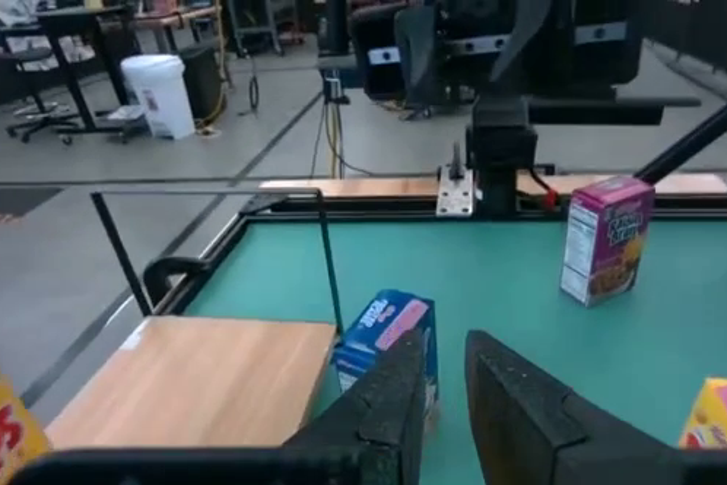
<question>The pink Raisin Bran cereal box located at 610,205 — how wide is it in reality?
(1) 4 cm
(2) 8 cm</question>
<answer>2</answer>
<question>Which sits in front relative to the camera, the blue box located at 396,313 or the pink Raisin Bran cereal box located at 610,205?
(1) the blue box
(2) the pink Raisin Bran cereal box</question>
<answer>1</answer>
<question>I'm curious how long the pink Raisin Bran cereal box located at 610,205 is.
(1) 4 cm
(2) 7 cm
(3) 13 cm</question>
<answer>3</answer>
